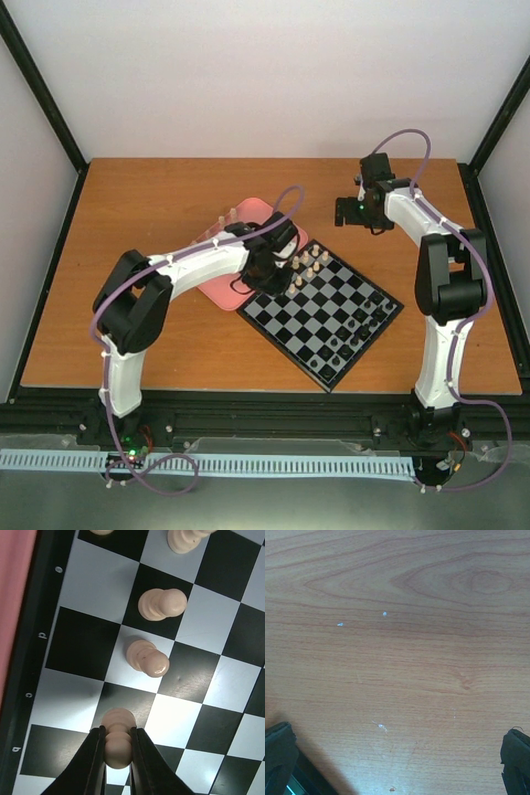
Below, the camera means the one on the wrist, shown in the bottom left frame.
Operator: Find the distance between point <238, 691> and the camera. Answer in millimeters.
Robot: About 140 mm.
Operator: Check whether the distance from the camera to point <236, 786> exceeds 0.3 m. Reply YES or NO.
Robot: NO.
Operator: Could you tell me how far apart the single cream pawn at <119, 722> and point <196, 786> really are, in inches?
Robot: About 3.6 in.
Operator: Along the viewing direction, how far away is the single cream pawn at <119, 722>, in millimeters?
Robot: About 97 mm.
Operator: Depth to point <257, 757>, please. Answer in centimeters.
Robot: About 15.8 cm.
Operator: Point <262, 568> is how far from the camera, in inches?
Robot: About 5.0 in.
